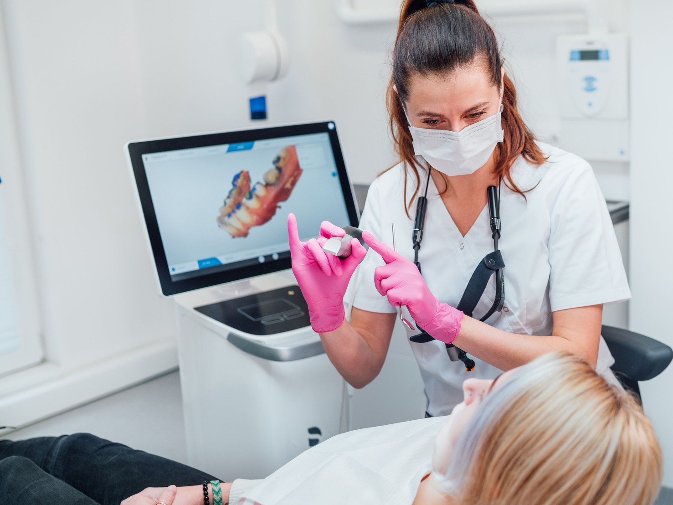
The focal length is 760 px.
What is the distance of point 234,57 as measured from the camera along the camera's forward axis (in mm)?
2659

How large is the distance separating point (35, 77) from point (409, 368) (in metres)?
1.55

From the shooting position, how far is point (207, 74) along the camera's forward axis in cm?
275

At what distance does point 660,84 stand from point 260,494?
1.39 meters

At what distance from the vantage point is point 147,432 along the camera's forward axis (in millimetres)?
2577

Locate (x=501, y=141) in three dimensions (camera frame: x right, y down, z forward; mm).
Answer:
(298, -200, 1357)

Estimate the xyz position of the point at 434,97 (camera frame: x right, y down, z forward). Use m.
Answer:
(0.16, -0.25, 1.24)

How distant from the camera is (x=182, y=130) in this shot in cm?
287

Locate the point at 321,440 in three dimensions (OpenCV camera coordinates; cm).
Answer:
(-3, 42, 168)

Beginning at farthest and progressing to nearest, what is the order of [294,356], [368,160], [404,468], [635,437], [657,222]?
1. [368,160]
2. [657,222]
3. [294,356]
4. [404,468]
5. [635,437]

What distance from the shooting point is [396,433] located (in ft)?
3.90

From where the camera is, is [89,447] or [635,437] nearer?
[635,437]

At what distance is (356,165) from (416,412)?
0.87 metres

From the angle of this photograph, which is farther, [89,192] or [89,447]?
[89,192]

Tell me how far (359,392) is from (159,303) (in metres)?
1.17

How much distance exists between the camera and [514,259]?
4.51ft

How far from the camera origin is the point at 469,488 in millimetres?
865

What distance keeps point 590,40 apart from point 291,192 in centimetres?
86

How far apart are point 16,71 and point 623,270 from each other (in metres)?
2.07

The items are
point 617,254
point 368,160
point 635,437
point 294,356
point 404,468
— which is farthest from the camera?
point 368,160

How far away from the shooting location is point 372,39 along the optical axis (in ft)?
7.80

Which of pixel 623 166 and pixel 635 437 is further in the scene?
pixel 623 166

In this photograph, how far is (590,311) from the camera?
131 cm
